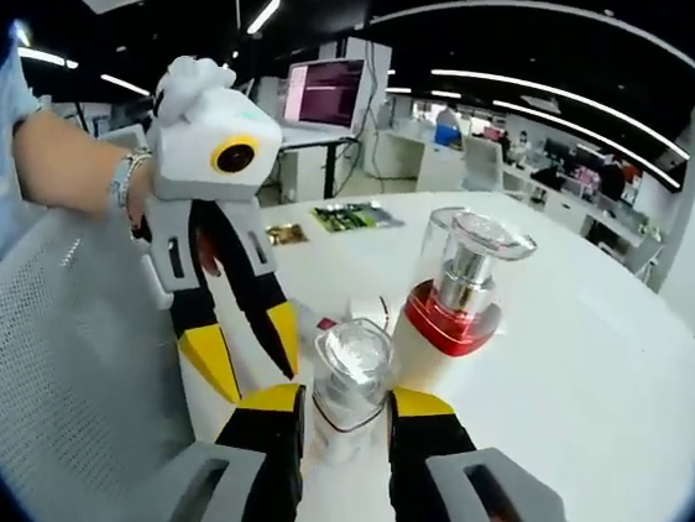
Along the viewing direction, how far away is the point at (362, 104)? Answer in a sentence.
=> The camera is 63.6 cm from the point at (362, 104).
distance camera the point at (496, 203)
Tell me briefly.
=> Depth: 81.0 cm.
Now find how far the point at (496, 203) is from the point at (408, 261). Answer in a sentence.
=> I get 64.3 cm.
